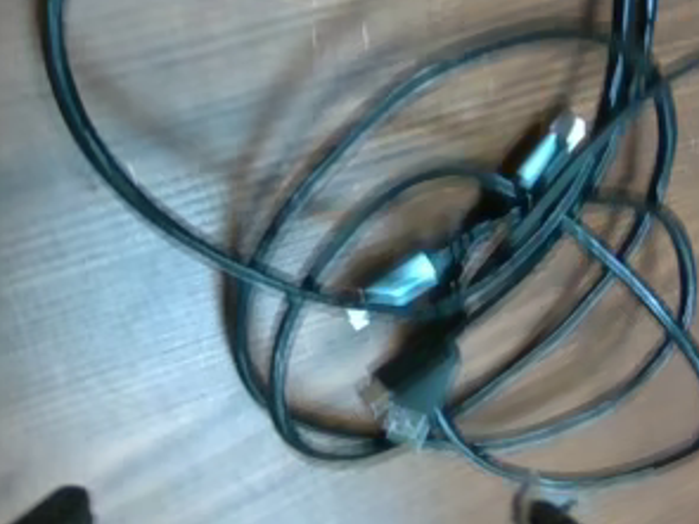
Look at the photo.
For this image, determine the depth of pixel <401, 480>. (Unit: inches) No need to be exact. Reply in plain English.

In this image, the depth of pixel <401, 480> is roughly 11 in.

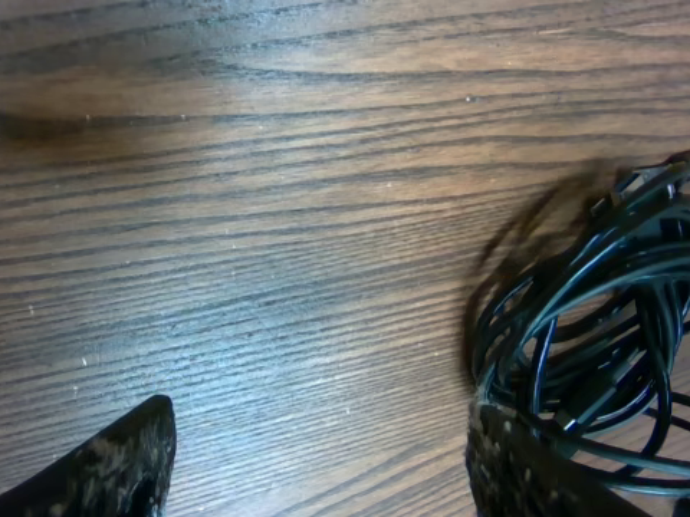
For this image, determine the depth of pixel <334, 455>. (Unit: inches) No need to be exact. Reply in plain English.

In this image, the depth of pixel <334, 455> is roughly 8 in.

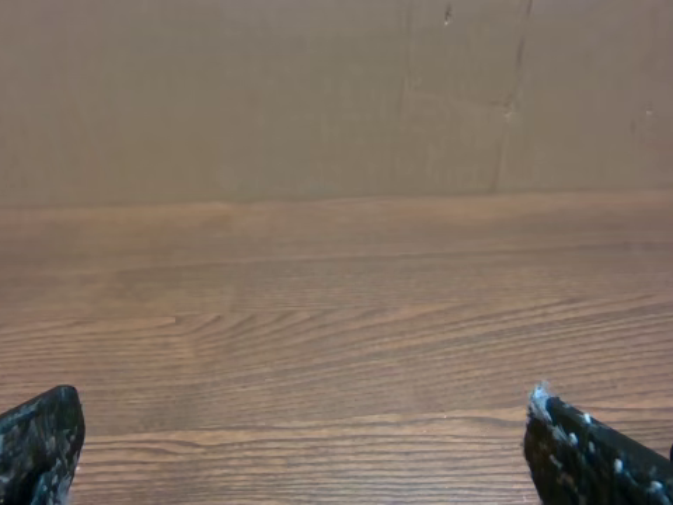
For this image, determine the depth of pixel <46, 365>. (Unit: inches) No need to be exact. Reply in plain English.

In this image, the depth of pixel <46, 365> is roughly 13 in.

